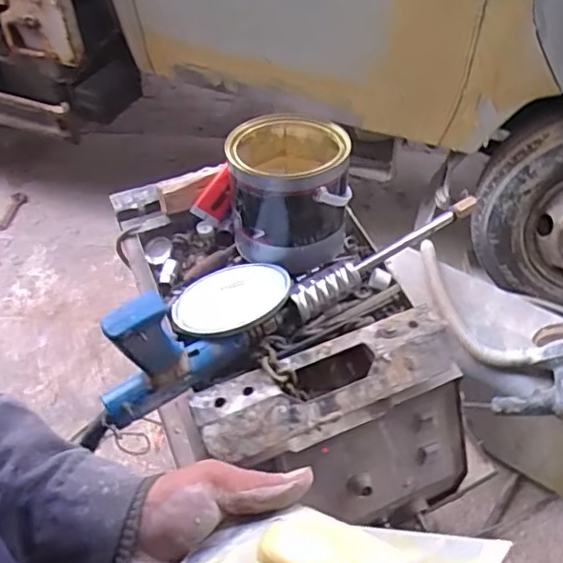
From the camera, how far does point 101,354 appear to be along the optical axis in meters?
1.850

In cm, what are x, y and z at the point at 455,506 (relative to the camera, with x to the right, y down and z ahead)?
(43.1, 55.2, 146.0)

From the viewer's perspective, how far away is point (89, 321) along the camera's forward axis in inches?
76.66

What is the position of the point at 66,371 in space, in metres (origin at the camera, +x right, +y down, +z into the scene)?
(-0.612, 0.253, 1.735)

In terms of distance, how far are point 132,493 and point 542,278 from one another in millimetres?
1555

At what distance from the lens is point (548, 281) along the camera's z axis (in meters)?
1.686

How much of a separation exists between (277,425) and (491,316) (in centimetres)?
87.7

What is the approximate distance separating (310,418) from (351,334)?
0.387 feet

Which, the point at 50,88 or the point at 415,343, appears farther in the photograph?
the point at 50,88

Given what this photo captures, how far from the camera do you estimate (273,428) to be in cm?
66.5

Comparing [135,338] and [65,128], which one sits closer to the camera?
[135,338]

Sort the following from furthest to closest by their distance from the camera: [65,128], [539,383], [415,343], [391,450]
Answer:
[65,128]
[539,383]
[391,450]
[415,343]

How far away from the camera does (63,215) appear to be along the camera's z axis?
7.542ft

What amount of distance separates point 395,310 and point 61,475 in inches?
19.16

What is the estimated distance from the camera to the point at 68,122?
1.996m

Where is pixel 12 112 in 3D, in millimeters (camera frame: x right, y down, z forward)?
(-959, -606, 2133)

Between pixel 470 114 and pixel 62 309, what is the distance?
1.394m

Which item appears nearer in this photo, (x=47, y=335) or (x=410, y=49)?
(x=410, y=49)

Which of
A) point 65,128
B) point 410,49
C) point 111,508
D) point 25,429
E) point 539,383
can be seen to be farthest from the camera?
point 65,128

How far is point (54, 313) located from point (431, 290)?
123.3cm

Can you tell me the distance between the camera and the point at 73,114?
2006 mm

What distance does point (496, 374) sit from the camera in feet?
4.256

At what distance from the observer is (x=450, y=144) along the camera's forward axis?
1507mm
